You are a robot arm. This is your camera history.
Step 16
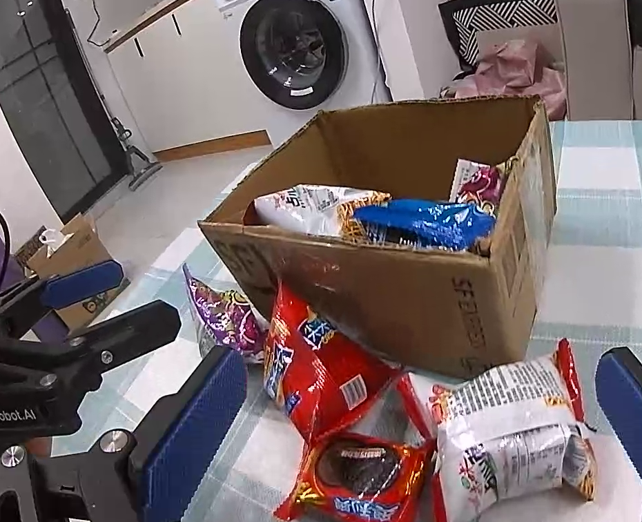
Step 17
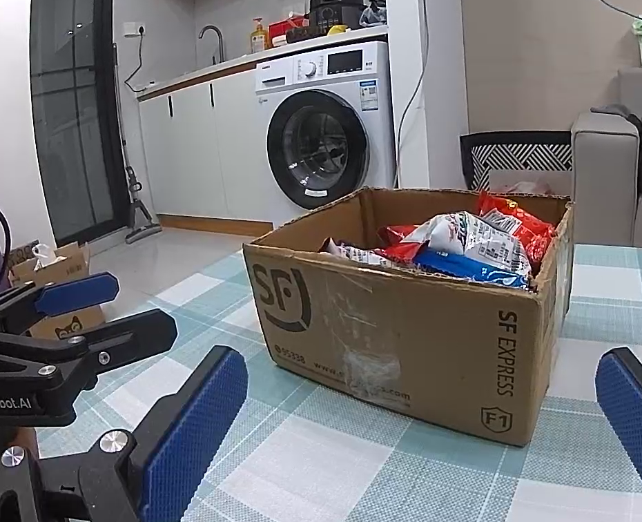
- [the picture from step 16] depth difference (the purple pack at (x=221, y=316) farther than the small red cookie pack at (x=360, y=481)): 10.1 cm
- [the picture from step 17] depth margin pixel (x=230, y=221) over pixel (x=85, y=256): 95.2 cm
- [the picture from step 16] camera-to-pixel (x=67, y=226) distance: 153.5 cm
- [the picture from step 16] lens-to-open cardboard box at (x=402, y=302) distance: 21.7 cm
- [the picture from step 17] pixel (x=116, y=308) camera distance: 174.8 cm
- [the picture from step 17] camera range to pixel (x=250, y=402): 31.4 cm
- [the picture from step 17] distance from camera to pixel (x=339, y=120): 168.5 cm
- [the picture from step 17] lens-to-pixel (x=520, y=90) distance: 186.4 cm
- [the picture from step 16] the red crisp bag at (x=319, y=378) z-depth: 22.9 cm
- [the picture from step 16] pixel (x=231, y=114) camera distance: 217.0 cm
